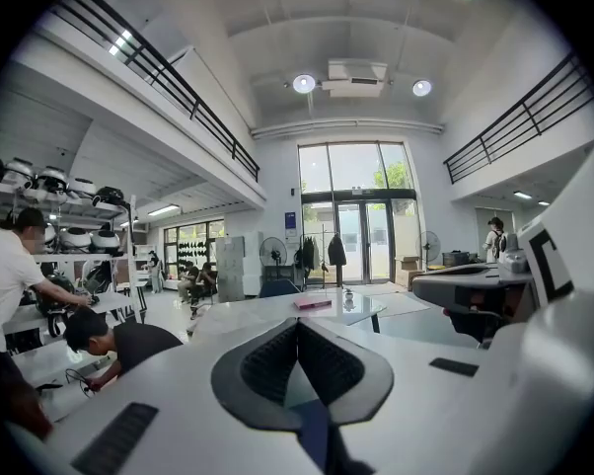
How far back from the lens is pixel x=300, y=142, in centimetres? ~449.6 centimetres
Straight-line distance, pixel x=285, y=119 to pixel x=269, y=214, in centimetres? ~317.7 centimetres
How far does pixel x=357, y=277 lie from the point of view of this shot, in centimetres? ~406.6 centimetres
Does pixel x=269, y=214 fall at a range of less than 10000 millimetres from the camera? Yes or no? yes
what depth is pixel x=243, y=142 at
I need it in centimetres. ~371.4 centimetres
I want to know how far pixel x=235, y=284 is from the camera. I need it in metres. ~3.845 metres
